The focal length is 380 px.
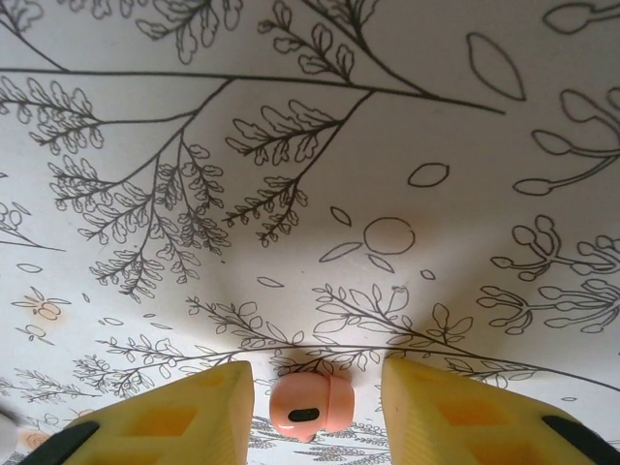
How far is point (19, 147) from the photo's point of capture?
69 mm

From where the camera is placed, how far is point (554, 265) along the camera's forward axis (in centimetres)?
6.6

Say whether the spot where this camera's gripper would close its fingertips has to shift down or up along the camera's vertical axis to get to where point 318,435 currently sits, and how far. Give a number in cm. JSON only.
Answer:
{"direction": "down", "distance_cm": 3.1}

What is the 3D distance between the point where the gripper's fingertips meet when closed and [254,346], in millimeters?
18

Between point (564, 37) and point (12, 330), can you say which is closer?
point (564, 37)

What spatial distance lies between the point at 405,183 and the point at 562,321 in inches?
1.76

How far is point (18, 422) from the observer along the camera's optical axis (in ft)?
0.534

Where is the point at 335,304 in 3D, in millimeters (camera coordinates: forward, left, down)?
(82, -5, 16)

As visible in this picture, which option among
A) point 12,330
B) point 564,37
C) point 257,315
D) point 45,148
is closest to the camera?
point 564,37

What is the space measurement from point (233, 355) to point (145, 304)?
0.026 m

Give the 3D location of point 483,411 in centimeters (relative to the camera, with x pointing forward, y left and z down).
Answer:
(7.0, -3.2, 3.4)

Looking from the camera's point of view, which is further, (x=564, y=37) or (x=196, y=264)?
(x=196, y=264)

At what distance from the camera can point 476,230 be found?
0.211 ft

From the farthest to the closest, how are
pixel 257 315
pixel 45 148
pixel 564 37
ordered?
pixel 257 315 > pixel 45 148 > pixel 564 37

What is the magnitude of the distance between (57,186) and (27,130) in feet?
0.038

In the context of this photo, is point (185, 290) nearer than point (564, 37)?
No

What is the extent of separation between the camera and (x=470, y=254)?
0.221 ft

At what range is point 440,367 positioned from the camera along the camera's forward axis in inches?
3.53

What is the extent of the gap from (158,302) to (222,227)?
0.033m

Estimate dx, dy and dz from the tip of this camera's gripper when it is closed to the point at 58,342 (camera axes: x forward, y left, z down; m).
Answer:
(0.020, 0.078, -0.002)

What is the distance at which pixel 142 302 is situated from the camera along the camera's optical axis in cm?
9.3

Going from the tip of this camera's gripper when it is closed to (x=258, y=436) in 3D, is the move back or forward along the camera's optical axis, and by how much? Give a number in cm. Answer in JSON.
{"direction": "forward", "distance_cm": 3.8}

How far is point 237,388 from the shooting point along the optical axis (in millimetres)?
79

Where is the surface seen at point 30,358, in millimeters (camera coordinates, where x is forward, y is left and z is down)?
(123, 93, 42)

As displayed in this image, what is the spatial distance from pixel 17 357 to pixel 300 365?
98mm

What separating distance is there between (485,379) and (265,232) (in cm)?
6.4

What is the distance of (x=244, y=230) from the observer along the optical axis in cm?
7.3
